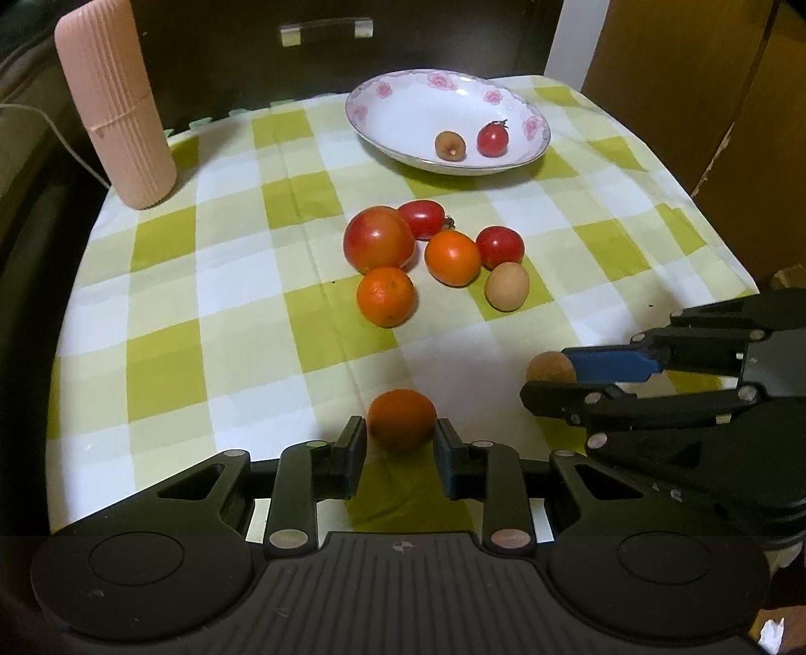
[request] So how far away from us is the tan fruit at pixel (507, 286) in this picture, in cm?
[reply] about 21.4 centimeters
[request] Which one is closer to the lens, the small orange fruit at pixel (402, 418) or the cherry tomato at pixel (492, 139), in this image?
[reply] the small orange fruit
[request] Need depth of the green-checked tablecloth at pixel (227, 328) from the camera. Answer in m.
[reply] about 0.206 meters
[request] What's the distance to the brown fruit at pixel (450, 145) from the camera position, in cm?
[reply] about 27.2 centimeters
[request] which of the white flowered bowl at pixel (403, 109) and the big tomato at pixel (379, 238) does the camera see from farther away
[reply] the white flowered bowl
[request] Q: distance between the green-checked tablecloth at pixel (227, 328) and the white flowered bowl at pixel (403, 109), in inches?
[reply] about 10.5 inches
